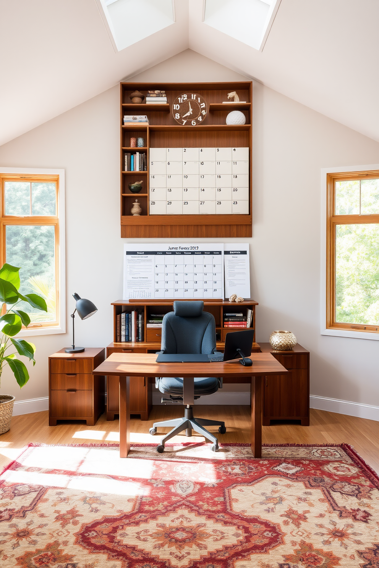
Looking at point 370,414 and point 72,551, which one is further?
point 370,414

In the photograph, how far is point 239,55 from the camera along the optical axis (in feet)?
13.0

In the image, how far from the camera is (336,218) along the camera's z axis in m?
4.27

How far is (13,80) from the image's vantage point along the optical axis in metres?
3.25

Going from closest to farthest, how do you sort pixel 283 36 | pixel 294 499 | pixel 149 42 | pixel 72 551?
pixel 72 551 < pixel 294 499 < pixel 283 36 < pixel 149 42

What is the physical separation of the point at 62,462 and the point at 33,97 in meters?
3.10

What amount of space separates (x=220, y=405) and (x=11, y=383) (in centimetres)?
217

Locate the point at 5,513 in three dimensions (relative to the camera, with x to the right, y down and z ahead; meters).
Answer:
(-1.08, 1.34, 2.40)

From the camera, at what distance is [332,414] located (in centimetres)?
416

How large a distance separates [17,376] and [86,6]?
9.62 ft

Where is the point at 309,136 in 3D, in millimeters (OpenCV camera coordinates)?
(1247, -1537, 4273)

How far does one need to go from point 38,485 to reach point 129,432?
2.44 ft

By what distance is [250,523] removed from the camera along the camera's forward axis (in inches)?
90.6

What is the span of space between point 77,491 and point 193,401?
99 centimetres

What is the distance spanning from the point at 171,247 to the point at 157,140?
1.15 metres

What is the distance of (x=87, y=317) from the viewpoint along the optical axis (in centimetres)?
353

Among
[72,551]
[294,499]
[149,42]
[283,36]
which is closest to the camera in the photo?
[72,551]

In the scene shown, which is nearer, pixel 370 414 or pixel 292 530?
pixel 292 530

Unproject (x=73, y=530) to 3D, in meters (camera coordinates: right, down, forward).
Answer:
(-0.64, 1.35, 2.25)

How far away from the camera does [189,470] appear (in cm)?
293

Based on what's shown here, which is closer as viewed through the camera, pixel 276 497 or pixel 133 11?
pixel 276 497

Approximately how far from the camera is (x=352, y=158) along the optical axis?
4.16 meters

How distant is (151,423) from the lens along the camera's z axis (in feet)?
12.7
